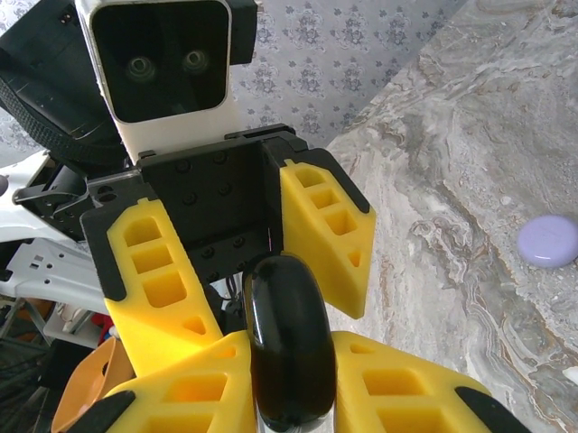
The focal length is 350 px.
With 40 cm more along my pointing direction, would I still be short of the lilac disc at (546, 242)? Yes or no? No.
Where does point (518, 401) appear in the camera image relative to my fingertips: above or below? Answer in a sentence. In the camera image, point (518, 401) is below the fingertips.
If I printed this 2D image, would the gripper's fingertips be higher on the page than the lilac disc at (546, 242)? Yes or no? No.
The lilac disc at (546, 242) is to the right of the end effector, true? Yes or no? Yes.
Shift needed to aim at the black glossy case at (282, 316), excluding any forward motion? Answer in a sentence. Shift it 0.3 cm left and 1.6 cm up.
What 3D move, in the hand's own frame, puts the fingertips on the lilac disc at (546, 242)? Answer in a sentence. Go 22.8 cm right, 8.1 cm down and 20.1 cm forward.
